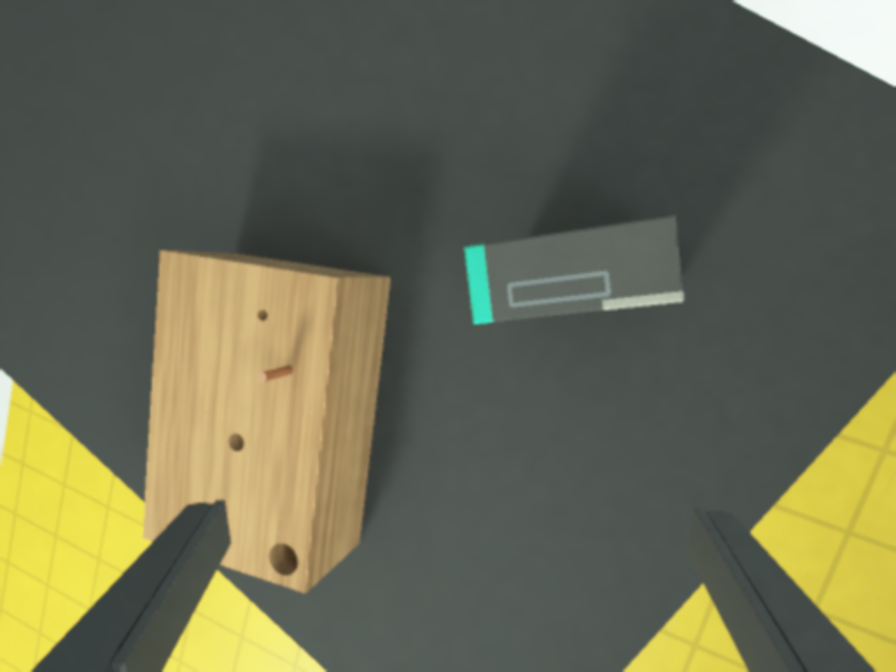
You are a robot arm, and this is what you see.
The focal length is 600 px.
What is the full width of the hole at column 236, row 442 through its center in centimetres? 1.0
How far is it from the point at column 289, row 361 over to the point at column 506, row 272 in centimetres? 13.4
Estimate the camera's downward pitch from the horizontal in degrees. 71
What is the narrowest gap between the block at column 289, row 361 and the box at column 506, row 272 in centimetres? 7.6
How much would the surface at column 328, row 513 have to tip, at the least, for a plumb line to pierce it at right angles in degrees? 90
